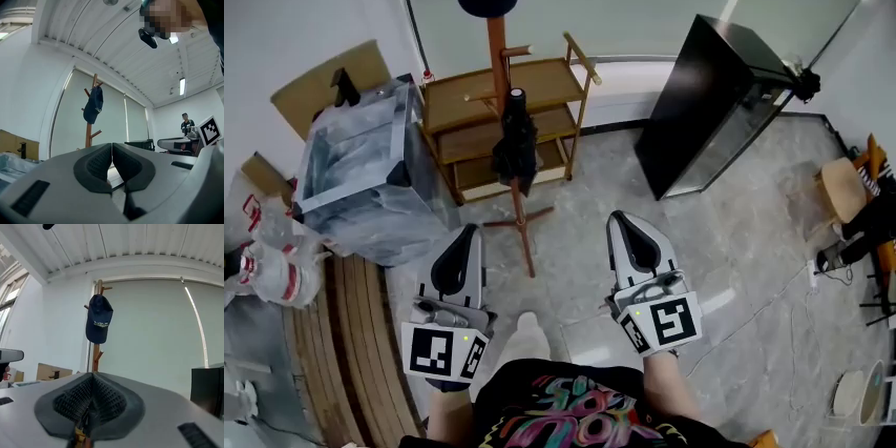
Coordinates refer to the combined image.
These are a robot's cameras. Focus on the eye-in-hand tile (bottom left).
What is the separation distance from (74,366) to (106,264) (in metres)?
1.840

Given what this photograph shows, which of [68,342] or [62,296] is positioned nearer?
[68,342]

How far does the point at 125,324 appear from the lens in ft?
4.600

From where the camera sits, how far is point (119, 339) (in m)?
1.345

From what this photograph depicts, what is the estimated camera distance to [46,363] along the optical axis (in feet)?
3.707

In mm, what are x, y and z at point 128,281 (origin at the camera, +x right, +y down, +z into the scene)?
(361, -1061, 1627)

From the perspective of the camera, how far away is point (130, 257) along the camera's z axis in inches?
55.53

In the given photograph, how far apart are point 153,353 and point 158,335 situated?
280 mm

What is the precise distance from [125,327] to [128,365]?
552mm

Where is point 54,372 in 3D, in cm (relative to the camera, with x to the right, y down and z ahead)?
(-77.3, 52.5, 105.6)

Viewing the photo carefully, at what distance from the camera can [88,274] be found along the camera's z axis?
5.036 feet

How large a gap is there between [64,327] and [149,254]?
2115mm

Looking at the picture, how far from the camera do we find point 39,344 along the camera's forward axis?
1230mm

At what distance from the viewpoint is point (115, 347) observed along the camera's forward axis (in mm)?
1323

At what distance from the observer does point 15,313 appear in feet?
5.190

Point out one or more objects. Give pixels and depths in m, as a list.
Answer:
- cap (98, 320): 0.494 m

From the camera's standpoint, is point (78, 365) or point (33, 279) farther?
point (33, 279)

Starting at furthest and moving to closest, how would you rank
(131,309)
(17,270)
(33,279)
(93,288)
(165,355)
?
1. (17,270)
2. (33,279)
3. (93,288)
4. (131,309)
5. (165,355)
